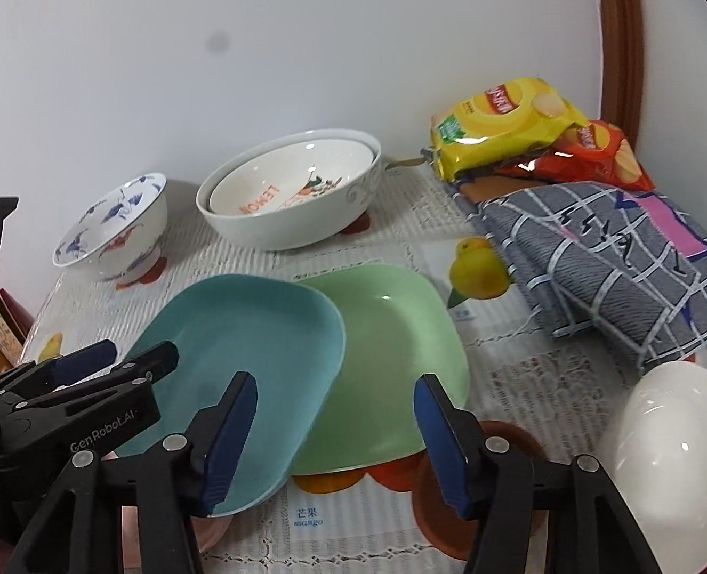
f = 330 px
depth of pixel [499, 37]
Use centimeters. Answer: 31.8 cm
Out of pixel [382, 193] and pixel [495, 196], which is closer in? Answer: pixel [495, 196]
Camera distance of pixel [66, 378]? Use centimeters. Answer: 14.0 cm
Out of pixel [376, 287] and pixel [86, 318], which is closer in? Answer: pixel [376, 287]
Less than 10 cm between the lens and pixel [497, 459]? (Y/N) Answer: Y
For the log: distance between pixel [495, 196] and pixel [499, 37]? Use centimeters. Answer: 24.8 cm
